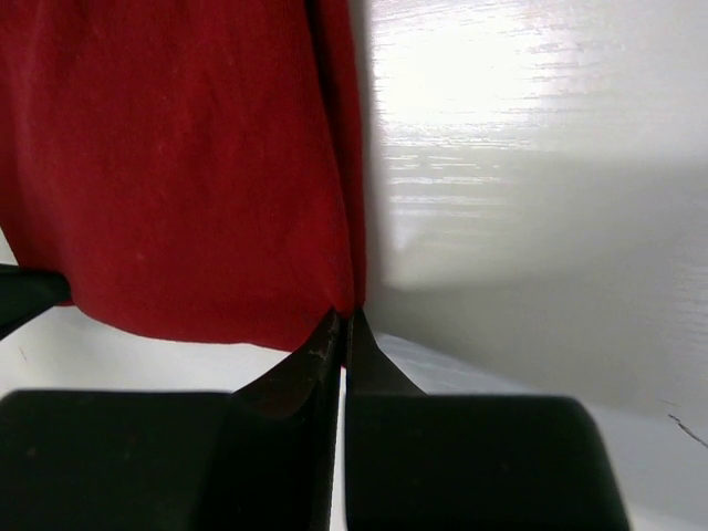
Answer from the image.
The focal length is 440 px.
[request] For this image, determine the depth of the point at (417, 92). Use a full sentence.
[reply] From where the picture was taken, the point at (417, 92) is about 112 mm away.
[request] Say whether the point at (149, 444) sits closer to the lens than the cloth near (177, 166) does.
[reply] yes
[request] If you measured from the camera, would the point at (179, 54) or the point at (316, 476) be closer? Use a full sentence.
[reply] For the point at (179, 54) versus the point at (316, 476), closer to the camera is the point at (316, 476).
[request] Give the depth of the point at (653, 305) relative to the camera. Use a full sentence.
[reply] Along the camera's viewing axis, the point at (653, 305) is 105 mm out.
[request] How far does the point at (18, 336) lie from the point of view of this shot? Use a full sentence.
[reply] The camera sees the point at (18, 336) at a depth of 334 mm.
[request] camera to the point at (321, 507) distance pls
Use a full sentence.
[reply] The scene depth at the point at (321, 507) is 75 mm.
